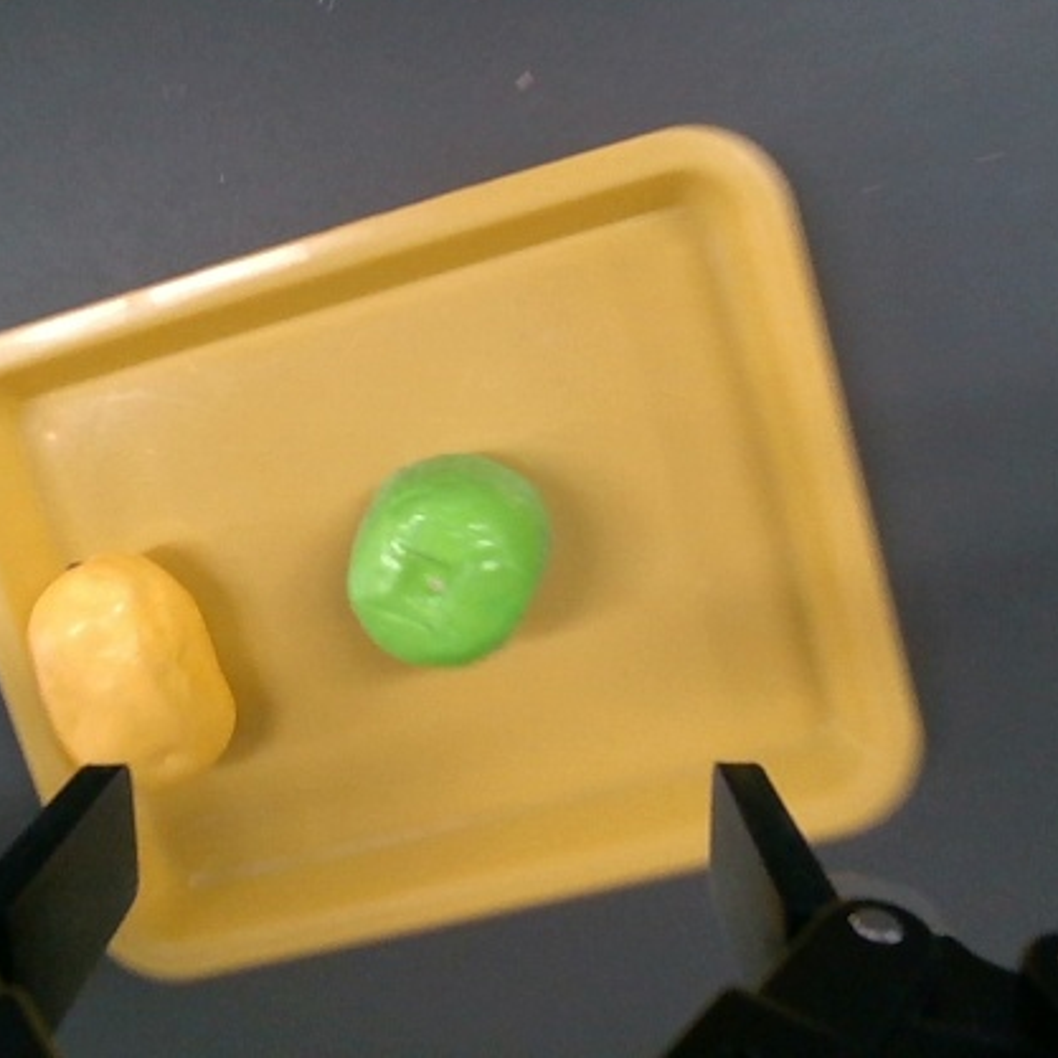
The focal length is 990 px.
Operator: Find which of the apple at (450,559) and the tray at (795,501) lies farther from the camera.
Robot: the tray
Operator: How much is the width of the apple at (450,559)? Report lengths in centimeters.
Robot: 6.2 centimeters
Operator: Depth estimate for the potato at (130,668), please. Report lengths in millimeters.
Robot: 343 millimeters
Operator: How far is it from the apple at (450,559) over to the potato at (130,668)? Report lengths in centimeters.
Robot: 12.4 centimeters
